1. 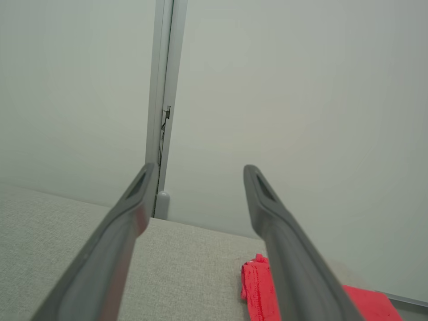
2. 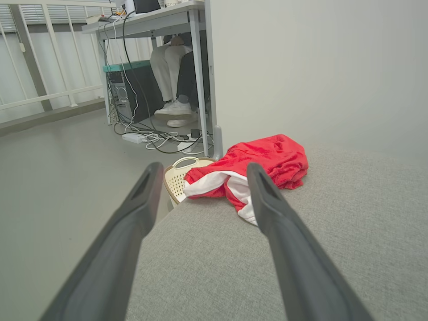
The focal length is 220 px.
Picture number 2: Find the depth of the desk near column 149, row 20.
115.7 centimetres
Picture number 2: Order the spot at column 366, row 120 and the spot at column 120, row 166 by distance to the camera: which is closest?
the spot at column 366, row 120
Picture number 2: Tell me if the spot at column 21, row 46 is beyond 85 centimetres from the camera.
yep
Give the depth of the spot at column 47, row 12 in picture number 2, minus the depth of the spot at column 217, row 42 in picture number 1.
152.8 centimetres
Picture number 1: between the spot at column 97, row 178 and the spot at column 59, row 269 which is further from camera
the spot at column 97, row 178
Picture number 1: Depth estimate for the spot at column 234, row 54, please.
48.3 centimetres
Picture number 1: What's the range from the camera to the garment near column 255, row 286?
26.5 centimetres
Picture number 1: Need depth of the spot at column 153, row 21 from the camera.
46.7 centimetres
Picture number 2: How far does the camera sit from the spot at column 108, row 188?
110.6 centimetres
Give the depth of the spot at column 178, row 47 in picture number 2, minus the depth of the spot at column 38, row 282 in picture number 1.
149.3 centimetres
